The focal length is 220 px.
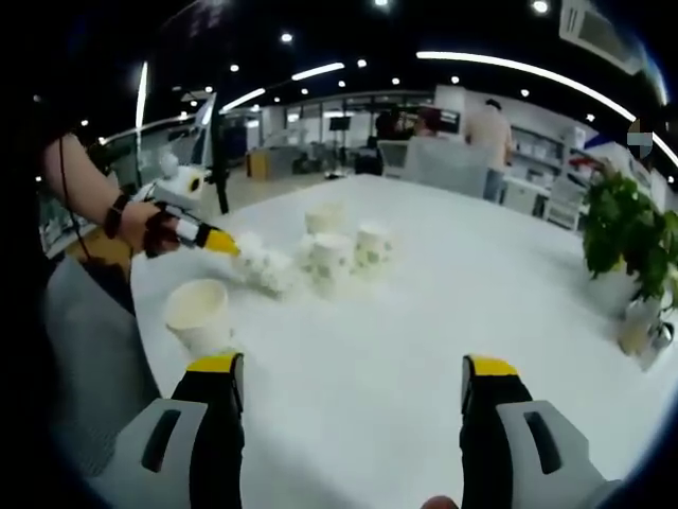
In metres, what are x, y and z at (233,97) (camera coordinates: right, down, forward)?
(-2.957, -4.095, 4.058)

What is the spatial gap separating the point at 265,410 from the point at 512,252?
0.597 m

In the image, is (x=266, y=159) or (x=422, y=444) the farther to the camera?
(x=266, y=159)

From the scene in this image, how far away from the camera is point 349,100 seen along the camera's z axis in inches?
180.59

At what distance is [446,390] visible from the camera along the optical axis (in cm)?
19.2

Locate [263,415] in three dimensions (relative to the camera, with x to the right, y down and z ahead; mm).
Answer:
(-83, 150, 166)

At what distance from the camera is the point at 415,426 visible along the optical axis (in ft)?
0.526

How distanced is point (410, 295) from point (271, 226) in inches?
15.48

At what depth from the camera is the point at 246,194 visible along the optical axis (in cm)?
382.8

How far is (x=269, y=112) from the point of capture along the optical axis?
4529 mm

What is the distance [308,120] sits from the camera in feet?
15.643

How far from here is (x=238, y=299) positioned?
0.311 metres

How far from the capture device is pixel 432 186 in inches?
41.56

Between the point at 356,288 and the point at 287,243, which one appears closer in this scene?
the point at 356,288

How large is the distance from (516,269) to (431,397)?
0.370 metres

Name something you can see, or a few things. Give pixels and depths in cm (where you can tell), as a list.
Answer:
- small white pot (610, 291)
- potted plant (626, 228)
- single cup (198, 313): 19.1 cm

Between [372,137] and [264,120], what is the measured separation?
8.990 feet

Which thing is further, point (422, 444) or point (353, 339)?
point (353, 339)
